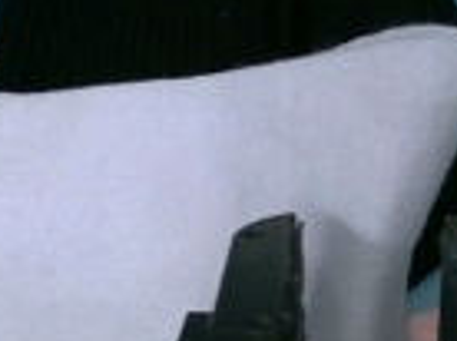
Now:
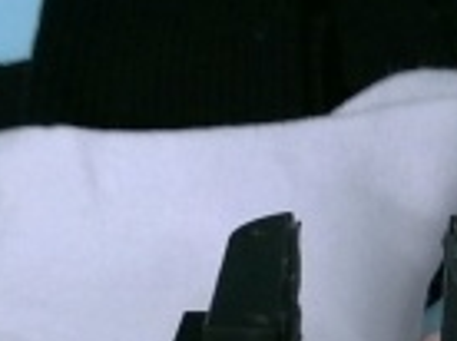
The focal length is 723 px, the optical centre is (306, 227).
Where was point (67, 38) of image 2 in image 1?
[24, 29]
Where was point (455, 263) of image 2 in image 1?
on the gripper
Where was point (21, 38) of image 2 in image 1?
out of view
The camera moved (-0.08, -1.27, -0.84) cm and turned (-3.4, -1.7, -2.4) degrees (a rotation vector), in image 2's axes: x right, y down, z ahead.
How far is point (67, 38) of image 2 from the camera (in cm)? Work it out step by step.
In image 1: (24, 29)
Lens distortion: small
With the camera's turn undone = (24, 29) rotated by (3.4, 1.7, 2.4) degrees = (53, -27)
Disparity in y = -27 - 38 = -65 px
Pixels from centre = -27 - 227 = -254 px
Depth = (focal length * move down - pixels from centre * move ahead) / disparity = (723 * (-1.27) - (-254) * (-0.84)) / (-65) = (-918.21 - 213.36) / (-65) = -1131.57 / (-65) = 17.4 cm
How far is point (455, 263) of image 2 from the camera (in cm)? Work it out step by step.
In image 1: it moves with the camera, so can't triangulate
Estimated depth: about 9.6 cm
